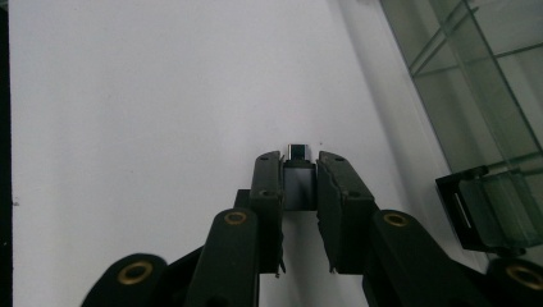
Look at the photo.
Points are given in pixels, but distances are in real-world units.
Input: how far is it pixel column 104, row 63 to pixel column 457, row 205
Say it as you would aloud.
Output: sixteen centimetres
Input: What is the distance between the camera and pixel column 104, row 63? Say it as you would aloud.
Output: thirteen centimetres
Input: Tell me how far into the scene pixel column 425, row 224 sits, measured from the camera. Say it as you would aloud.
Output: eleven centimetres
Input: What's the spatial distance between pixel column 384, row 183 and pixel column 425, row 224? Say it as you would aloud.
Output: two centimetres
Input: nearer the camera? pixel column 457, row 205 or pixel column 334, row 127
Output: pixel column 457, row 205
